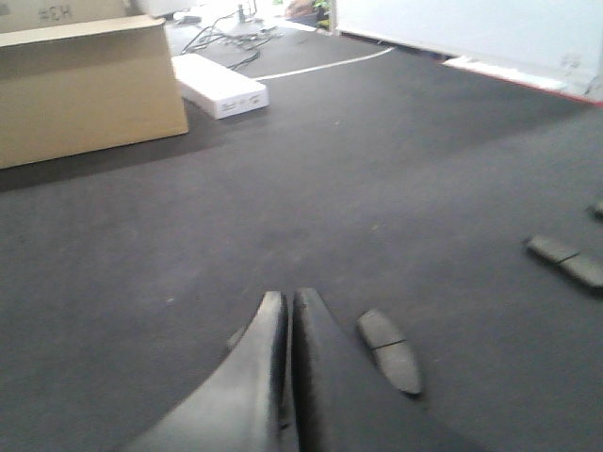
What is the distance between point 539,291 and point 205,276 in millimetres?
369

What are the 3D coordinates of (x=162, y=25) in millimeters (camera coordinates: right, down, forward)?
(-241, -339, 884)

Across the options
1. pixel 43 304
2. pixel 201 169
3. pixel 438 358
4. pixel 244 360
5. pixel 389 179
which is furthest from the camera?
pixel 201 169

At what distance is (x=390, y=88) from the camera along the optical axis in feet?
3.849

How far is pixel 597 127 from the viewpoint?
835 millimetres

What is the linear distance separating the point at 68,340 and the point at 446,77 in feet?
3.496

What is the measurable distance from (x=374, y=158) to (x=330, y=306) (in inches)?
15.10

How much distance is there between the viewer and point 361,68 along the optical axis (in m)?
1.373

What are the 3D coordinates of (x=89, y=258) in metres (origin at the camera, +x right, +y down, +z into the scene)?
(-0.270, 0.071, 0.628)

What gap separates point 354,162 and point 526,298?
0.392 m

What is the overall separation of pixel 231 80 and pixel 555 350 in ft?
3.187

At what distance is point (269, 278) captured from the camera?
0.551 metres

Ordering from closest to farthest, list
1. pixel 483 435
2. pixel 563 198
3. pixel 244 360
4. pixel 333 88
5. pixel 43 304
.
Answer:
pixel 244 360 → pixel 483 435 → pixel 43 304 → pixel 563 198 → pixel 333 88

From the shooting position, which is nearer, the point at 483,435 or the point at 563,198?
the point at 483,435

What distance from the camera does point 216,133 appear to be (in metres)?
1.010

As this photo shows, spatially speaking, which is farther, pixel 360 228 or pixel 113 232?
pixel 113 232

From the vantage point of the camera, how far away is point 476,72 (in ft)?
3.989

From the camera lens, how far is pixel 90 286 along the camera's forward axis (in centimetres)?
57.2

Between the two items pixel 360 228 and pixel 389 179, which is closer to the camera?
pixel 360 228

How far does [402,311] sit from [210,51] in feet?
5.232

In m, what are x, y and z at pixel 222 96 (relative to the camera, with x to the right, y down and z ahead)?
(-0.158, -0.255, 1.091)

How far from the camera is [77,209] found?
75.7 cm

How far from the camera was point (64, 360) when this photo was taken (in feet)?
1.548
